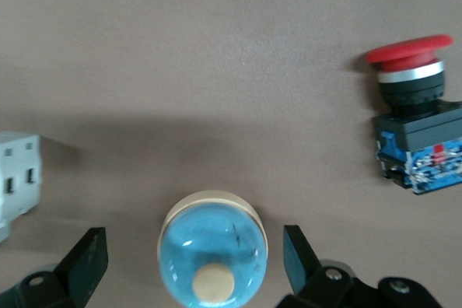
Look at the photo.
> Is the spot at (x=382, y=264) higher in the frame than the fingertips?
No.
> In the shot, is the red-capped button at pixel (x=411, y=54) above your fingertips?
Yes.
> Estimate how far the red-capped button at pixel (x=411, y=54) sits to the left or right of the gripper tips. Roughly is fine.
Estimate: 10 centimetres right.
